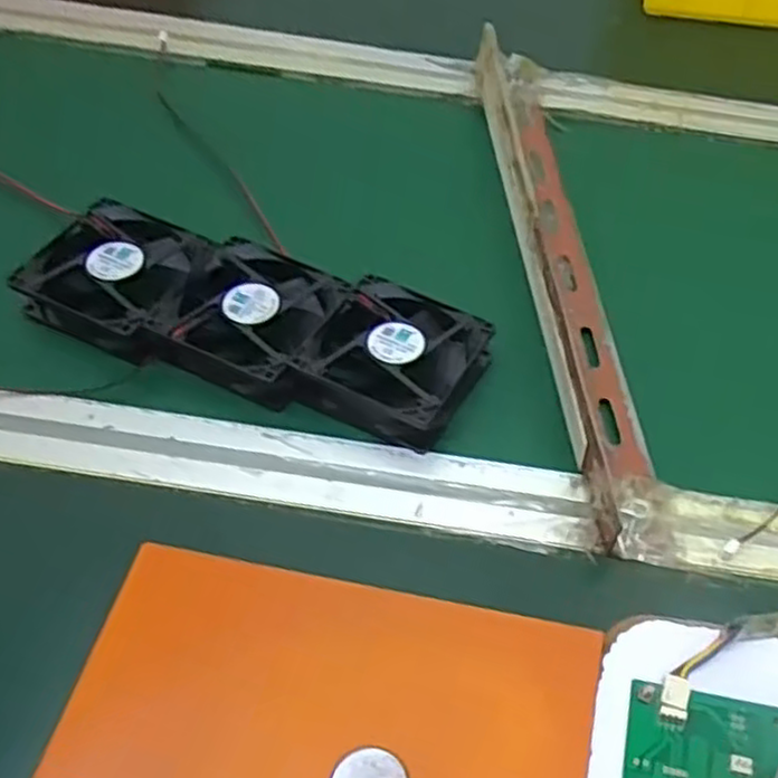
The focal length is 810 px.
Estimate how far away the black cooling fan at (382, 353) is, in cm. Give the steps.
Edges: (321, 329), (468, 396)
Actual span ~ 8.5 cm
Span in the image = sqrt((468 - 321)**2 + (396 - 329)**2) = 162 px
Distance = focal length * actual span / span in the image = 810 * 8.5 / 162 = 42.5 cm
